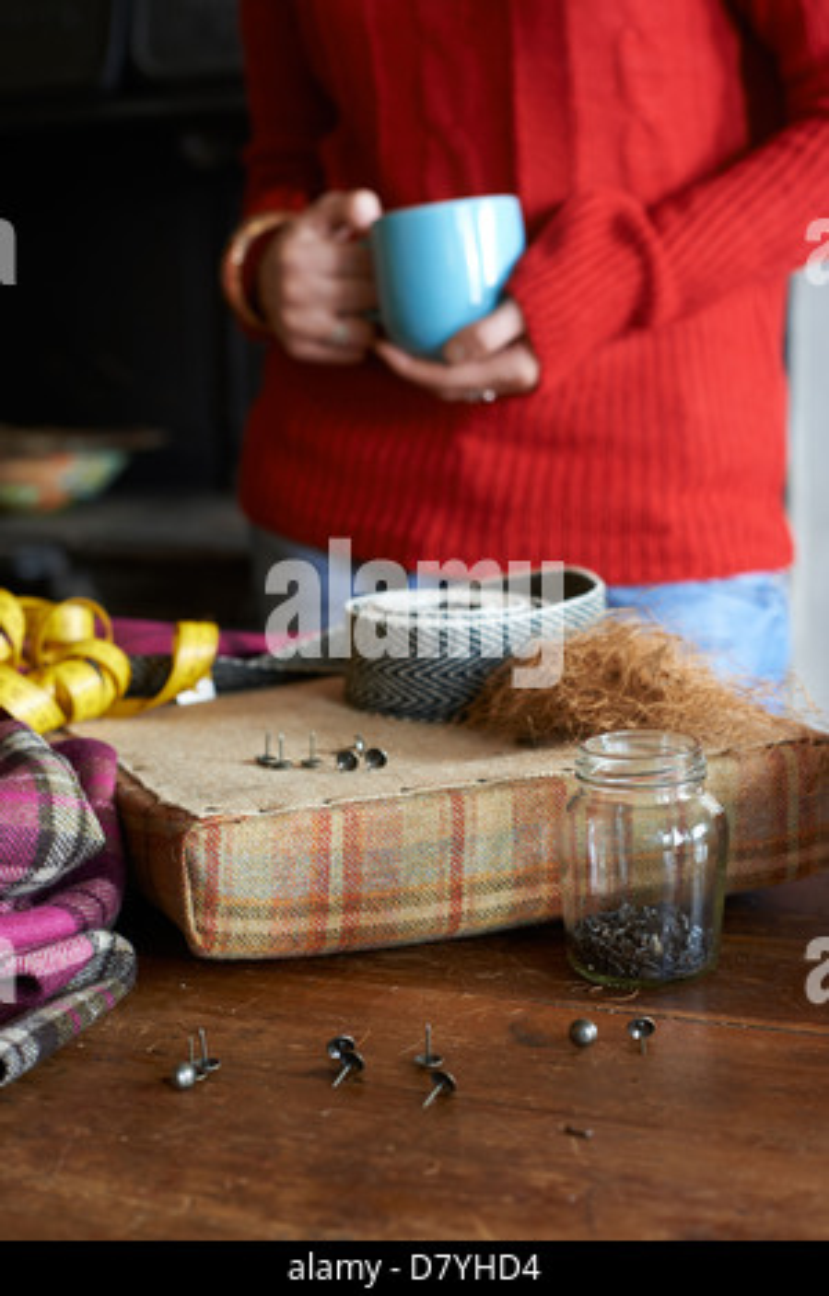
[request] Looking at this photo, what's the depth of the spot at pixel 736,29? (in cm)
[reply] ~147.1 cm
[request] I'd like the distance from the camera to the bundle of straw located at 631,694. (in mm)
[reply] ~1177 mm
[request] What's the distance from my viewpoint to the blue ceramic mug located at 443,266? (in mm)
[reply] ~1405 mm
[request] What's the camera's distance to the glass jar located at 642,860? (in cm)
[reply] ~108.3 cm
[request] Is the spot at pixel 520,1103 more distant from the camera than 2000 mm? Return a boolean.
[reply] false
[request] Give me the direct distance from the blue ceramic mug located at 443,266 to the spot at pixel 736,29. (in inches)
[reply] ~9.7 in
